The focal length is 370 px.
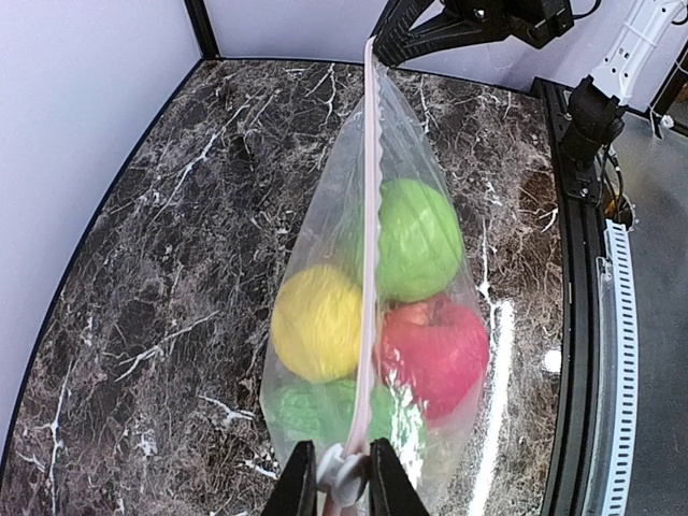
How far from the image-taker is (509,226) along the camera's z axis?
46.1 cm

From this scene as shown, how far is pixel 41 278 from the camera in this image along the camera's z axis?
1.449 ft

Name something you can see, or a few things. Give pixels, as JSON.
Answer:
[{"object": "pale pink zipper", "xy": [371, 215]}]

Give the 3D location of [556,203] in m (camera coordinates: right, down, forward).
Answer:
(0.327, -0.083, 0.474)

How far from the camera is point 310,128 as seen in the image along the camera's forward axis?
1.850ft

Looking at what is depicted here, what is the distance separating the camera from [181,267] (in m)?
0.465

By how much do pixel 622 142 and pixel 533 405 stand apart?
0.531 metres

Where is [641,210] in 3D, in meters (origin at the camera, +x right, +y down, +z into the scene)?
(0.504, -0.082, 0.457)

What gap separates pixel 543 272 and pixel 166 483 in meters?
0.530

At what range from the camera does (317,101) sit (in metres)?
0.594

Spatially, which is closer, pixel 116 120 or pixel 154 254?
pixel 154 254

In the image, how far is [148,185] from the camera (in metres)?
0.536

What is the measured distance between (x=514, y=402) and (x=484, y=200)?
0.892 ft

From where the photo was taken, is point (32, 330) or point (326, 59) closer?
point (32, 330)

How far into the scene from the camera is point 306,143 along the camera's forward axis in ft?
1.800

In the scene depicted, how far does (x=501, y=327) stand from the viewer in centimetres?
40.1

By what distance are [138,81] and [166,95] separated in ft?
0.291

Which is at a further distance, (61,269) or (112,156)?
(112,156)
